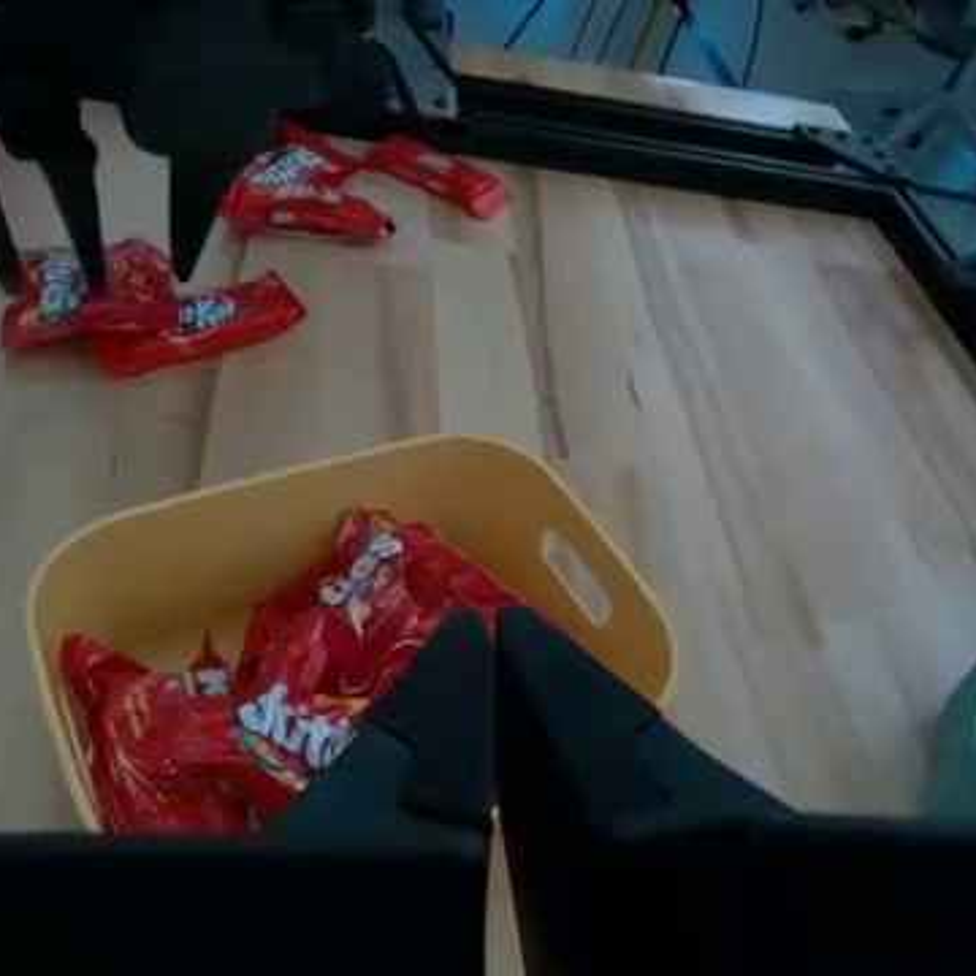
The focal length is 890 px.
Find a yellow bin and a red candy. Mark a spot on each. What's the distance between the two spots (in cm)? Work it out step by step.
Yellow bin: pixel (161, 573), depth ≈ 25.7 cm
Red candy: pixel (402, 158), depth ≈ 50.1 cm
Gap in the image plane ≈ 22.6 cm
Depth gap = 50.1 - 25.7 = 24.4 cm
Total distance = √(gap in the image plane² + depth gap²) = √(22.6² + 24.4²) = 33.3 cm
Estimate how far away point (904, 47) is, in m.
3.564
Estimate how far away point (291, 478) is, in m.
0.260
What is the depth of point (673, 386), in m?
0.408
